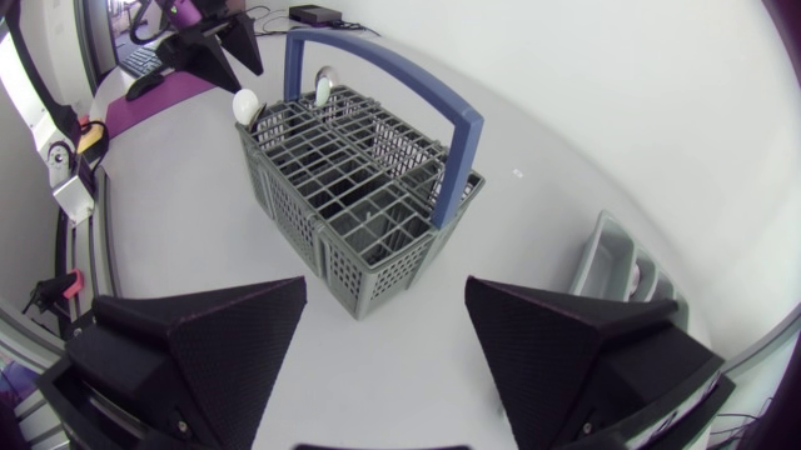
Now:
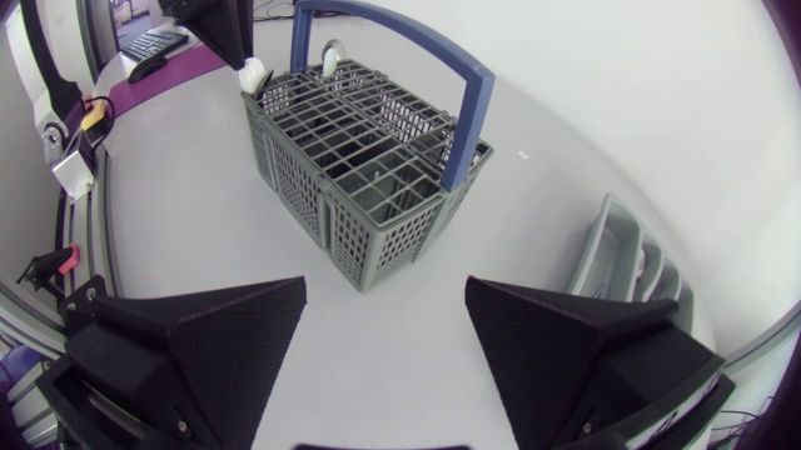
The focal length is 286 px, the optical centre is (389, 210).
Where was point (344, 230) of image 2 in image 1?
[339, 266]
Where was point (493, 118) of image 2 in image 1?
[487, 141]
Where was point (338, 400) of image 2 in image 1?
[337, 419]
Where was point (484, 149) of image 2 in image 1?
[476, 180]
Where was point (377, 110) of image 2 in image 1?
[369, 143]
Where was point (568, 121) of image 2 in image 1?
[564, 135]
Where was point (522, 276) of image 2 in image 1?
hidden
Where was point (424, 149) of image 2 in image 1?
[415, 184]
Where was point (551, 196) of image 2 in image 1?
[545, 215]
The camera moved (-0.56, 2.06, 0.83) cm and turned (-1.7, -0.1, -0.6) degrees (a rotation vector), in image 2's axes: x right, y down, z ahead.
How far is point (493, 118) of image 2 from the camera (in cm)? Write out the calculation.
Same point in image 1: (487, 141)
Lens distortion: too large to triangulate
Estimated depth ≈ 52.4 cm
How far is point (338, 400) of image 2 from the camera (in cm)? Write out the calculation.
Same point in image 1: (337, 419)
Lens distortion: too large to triangulate
Estimated depth ≈ 20.2 cm
